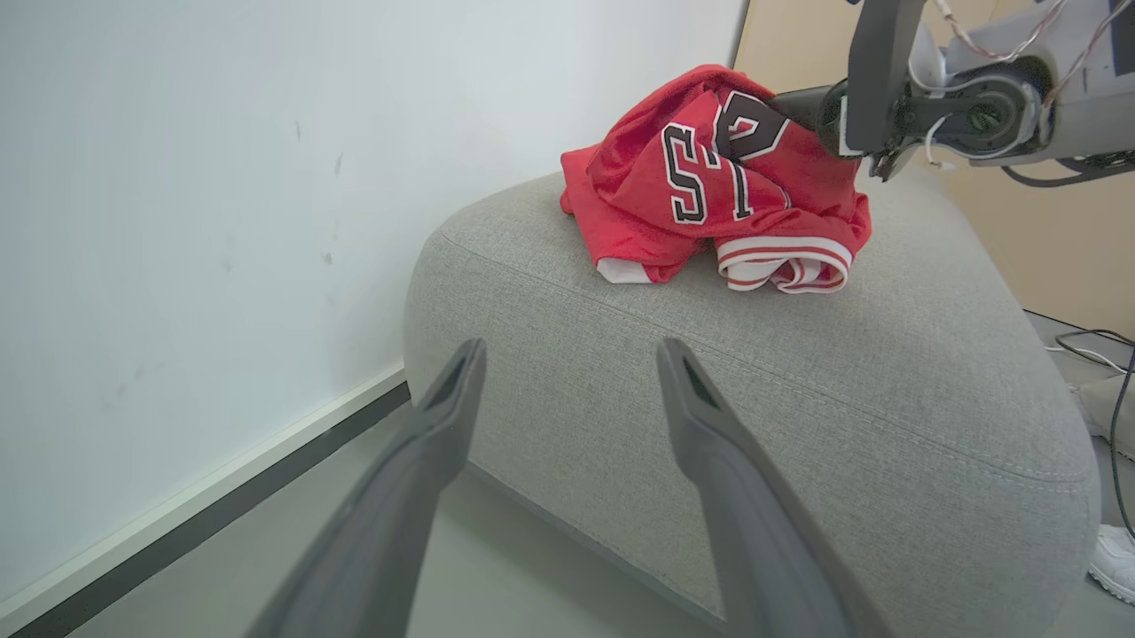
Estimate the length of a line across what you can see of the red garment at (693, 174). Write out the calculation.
Real size ≈ 21.6 cm
Opposite edges: (563, 167), (853, 184)
Size in the image = sqrt((853 - 563)^2 + (184 - 167)^2) = 290 px
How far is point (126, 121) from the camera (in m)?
0.275
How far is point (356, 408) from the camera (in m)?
0.541
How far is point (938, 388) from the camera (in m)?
0.258
